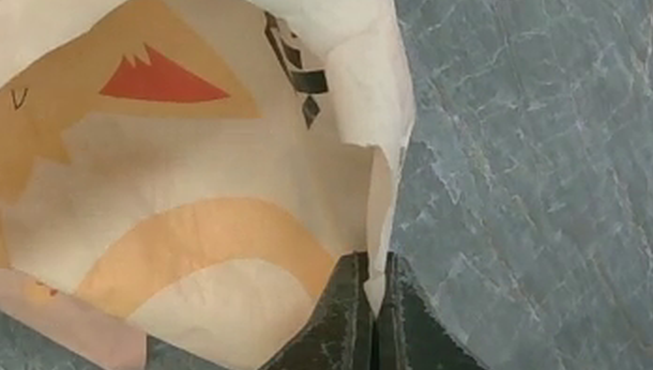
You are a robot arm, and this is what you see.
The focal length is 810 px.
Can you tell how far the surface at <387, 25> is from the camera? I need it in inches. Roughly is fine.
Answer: 5 inches
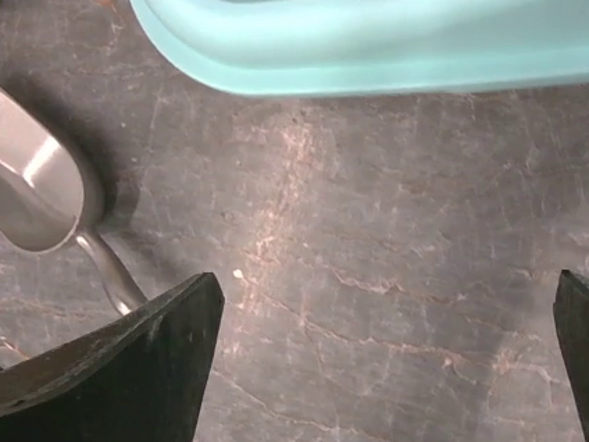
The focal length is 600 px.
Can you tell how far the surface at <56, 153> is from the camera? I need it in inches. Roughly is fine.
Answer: 19 inches
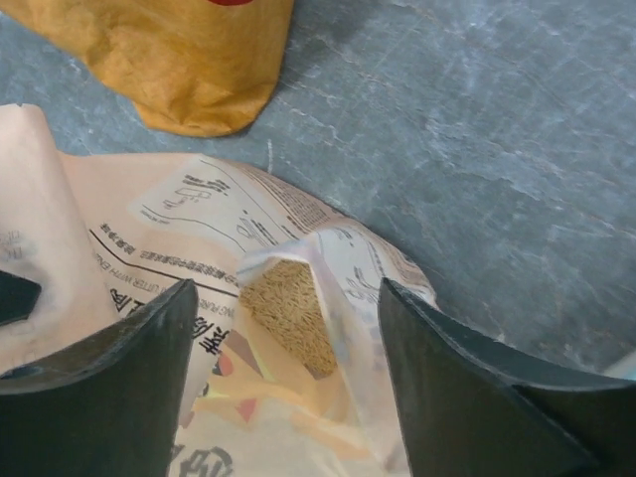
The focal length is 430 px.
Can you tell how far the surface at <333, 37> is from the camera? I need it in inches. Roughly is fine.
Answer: 14 inches
